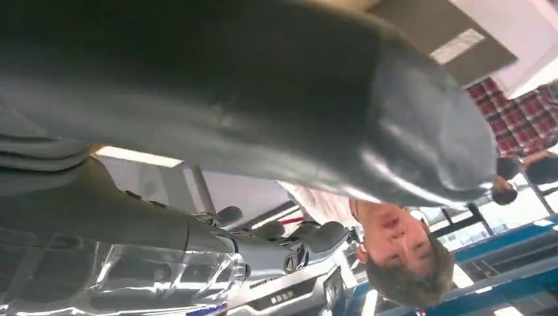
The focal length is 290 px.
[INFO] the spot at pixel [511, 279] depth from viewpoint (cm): 323
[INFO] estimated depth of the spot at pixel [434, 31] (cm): 43
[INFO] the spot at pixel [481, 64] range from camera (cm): 39
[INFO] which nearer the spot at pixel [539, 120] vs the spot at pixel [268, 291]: spot at pixel [539, 120]
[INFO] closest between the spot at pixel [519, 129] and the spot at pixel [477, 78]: spot at pixel [477, 78]
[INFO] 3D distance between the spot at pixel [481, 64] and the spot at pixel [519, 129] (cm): 169
